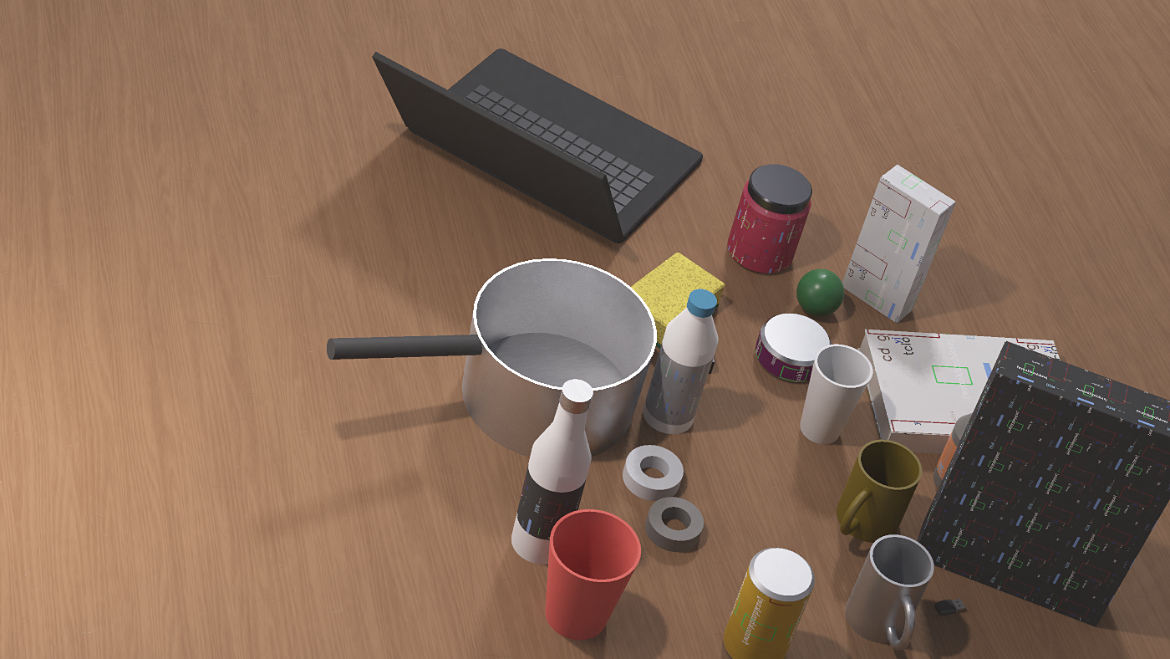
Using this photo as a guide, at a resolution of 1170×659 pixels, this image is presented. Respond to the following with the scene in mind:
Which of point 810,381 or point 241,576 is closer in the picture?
point 241,576

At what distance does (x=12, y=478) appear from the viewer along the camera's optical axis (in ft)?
6.758

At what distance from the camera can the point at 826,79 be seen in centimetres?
278.2

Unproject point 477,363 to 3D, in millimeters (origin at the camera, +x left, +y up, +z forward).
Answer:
(114, -36, 2175)

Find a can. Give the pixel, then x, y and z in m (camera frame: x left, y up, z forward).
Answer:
[769, 605], at (-0.179, -0.268, 1.978)

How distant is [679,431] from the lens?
89.09 inches

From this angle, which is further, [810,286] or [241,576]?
[810,286]

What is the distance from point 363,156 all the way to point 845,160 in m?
0.632

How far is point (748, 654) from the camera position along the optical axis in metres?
2.034

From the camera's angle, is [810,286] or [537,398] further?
[810,286]

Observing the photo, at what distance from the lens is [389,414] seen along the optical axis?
2.211 metres

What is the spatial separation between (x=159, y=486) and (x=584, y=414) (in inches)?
17.98

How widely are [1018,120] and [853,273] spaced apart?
0.478 meters

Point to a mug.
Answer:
(890, 590)

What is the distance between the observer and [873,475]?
222.6 cm

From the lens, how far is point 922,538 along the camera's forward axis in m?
2.174

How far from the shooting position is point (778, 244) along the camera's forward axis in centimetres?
244.0

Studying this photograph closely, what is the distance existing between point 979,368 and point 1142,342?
0.263 metres

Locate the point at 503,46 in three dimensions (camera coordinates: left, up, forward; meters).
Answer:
(0.108, 0.376, 2.709)
